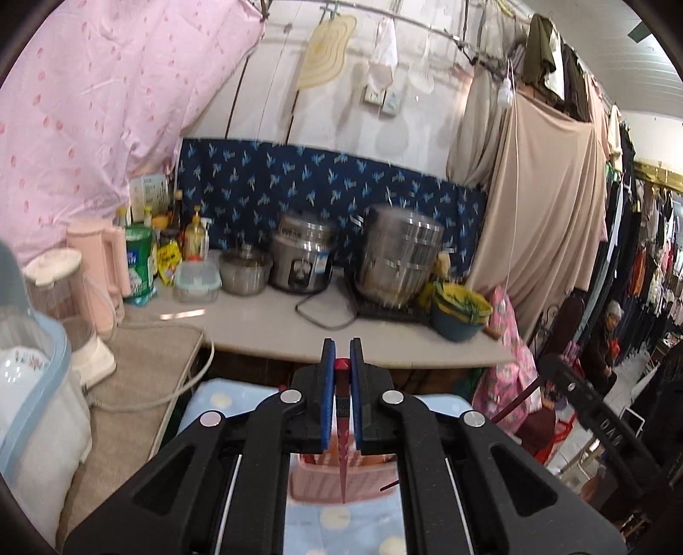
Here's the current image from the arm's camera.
The surface at (x=362, y=94) is at a depth of 1008 millimetres.
From where the picture was taken, the surface at (x=482, y=97) is about 940 millimetres away.
The surface at (x=409, y=127) appears at a camera distance of 1102 millimetres.
